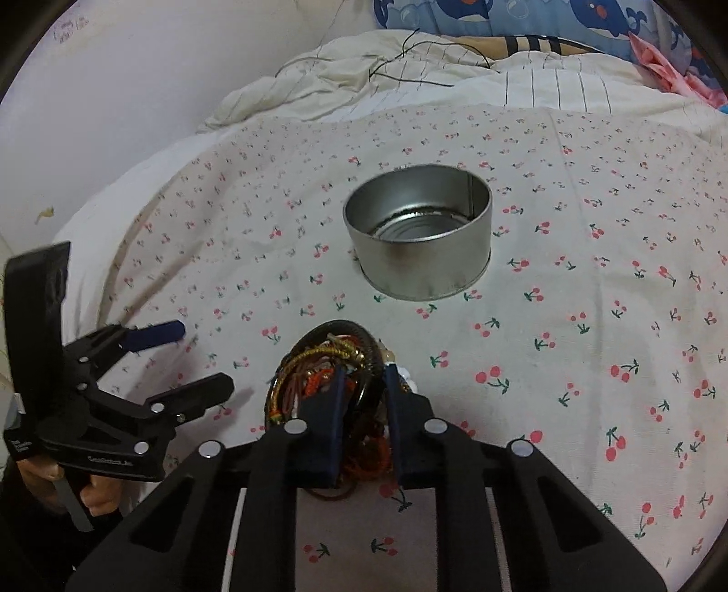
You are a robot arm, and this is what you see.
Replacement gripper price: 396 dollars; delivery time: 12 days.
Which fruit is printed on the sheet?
Cherries
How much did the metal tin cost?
Can't tell from the photo
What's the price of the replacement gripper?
396 dollars
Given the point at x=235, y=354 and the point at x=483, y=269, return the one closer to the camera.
That would be the point at x=483, y=269.
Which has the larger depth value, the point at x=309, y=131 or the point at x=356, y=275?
It's the point at x=309, y=131.
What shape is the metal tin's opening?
Round
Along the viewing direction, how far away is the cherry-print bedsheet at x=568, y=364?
About 116 mm.
